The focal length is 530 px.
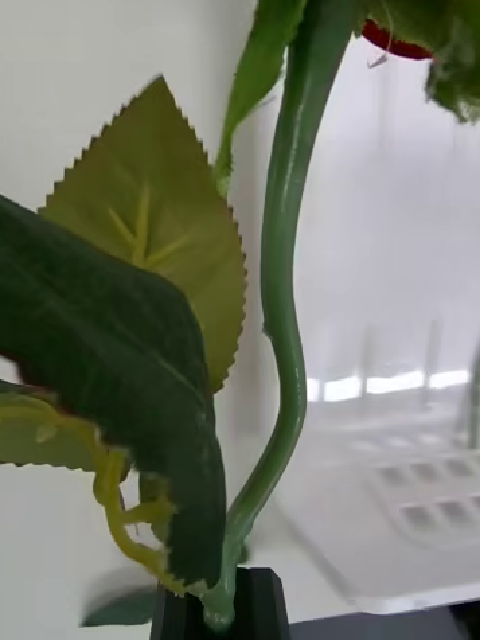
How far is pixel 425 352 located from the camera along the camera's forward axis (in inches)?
14.81

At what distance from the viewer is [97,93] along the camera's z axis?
0.908 feet

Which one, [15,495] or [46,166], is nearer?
[46,166]

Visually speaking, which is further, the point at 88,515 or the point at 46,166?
the point at 88,515

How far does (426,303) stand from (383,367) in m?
0.05

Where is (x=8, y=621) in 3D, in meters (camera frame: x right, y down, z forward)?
(-0.181, 0.237, 0.400)

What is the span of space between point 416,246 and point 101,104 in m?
0.21

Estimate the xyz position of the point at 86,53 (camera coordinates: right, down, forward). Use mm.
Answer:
(-80, -139, 269)

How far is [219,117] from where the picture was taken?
29.3 cm

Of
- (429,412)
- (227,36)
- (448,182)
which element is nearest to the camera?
(227,36)

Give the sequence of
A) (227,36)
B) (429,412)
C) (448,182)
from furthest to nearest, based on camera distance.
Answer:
1. (429,412)
2. (448,182)
3. (227,36)

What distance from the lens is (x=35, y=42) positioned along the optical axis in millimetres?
263

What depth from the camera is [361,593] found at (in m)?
0.29

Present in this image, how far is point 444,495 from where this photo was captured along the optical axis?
360 millimetres

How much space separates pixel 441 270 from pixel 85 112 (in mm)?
242

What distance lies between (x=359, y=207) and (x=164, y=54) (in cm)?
14.3

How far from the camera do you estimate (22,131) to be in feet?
0.91

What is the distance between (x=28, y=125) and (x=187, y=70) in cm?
9.0

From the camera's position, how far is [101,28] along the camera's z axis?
267 mm

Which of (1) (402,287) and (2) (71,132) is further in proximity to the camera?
(1) (402,287)

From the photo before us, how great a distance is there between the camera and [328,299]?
0.35 m

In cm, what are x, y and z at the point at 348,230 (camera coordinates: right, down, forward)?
(6.7, -5.5, 33.2)

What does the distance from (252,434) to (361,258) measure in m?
0.14
